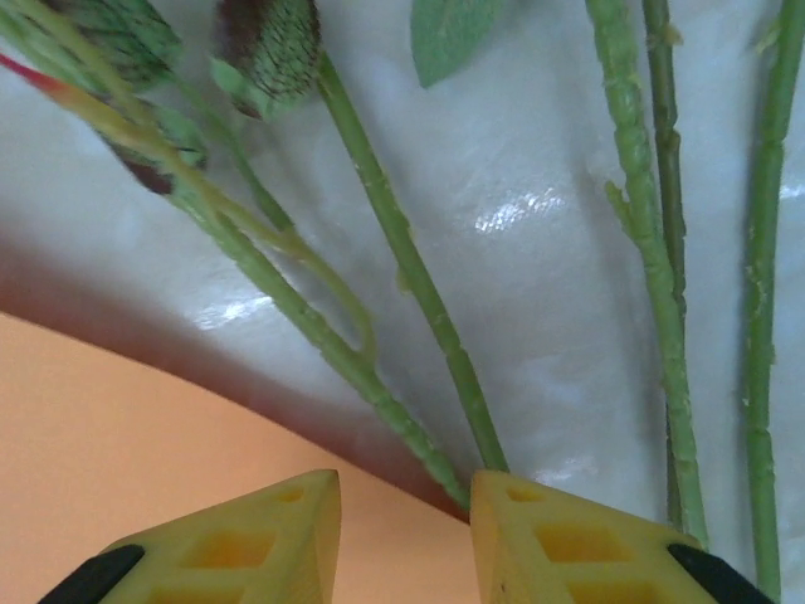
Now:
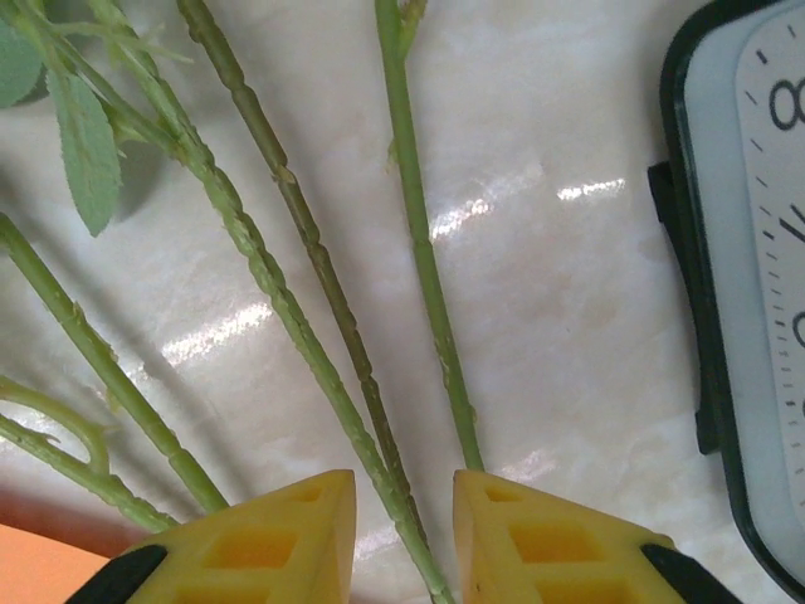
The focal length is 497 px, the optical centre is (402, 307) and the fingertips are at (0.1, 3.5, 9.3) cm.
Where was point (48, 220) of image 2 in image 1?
[362, 71]
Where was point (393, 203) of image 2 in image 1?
[740, 97]
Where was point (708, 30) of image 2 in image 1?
out of view
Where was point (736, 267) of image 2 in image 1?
out of view
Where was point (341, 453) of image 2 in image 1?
[609, 382]
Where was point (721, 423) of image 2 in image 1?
out of view
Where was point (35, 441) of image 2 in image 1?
[315, 316]
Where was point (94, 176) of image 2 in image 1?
[462, 9]
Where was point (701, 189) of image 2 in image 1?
out of view
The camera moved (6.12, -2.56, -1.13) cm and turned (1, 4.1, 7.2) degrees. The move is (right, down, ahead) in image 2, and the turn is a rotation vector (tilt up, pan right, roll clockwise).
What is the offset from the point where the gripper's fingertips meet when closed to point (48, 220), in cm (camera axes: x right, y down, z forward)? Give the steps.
Match in image 1: (362, 71)
Lens distortion: small
Corrected for the turn = (362, 71) rotated by (-1, -4.1, -7.2) degrees = (298, 88)
Disparity in x = 298 − 48 = 250 px
Pixels from centre = 298 − 402 = -104 px
Depth = (focal length × move right − pixels from centre × move ahead) ÷ disparity = (497 × 6.12 − (-104) × (-1.13)) ÷ 250 = (3041.64 − 117.52) ÷ 250 = 2924.12 ÷ 250 = 11.7 cm
Right of the camera ≈ -8.5 cm
Down from the camera ≈ -2.1 cm
From the fingertips = (right, down, depth) − fingertips = (-8.5, -2.1, 11.7) − (0.1, 3.5, 9.3) = (-8.6, -5.6, 2.4) cm
Would closing now pinch that exact spot? no
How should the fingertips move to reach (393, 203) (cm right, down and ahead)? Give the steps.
Match in image 1: (740, 97)
Lens distortion: small
Corrected for the turn = (740, 97) rotated by (-1, -4.1, -7.2) degrees = (662, 79)
Disparity in x = 662 − 393 = 269 px
Pixels from centre = 662 − 402 = 260 px
Depth = (focal length × move right − pixels from centre × move ahead) ÷ disparity = (497 × 6.12 − 260 × (-1.13)) ÷ 269 = (3041.64 − (-293.8)) ÷ 269 = 3335.44 ÷ 269 = 12.4 cm
Right of the camera = (x − centre x) × depth ÷ focal length = (393 − 402) × 12.4 ÷ 497 = -0.2 cm
Down from the camera = (y − centre y) × depth ÷ focal length = (203 − 307) × 12.4 ÷ 497 = -2.6 cm
From the fingertips = (right, down, depth) − fingertips = (-0.2, -2.6, 12.4) − (0.1, 3.5, 9.3) = (-0.3, -6.1, 3.1) cm
Would closing now pinch that exact spot? no
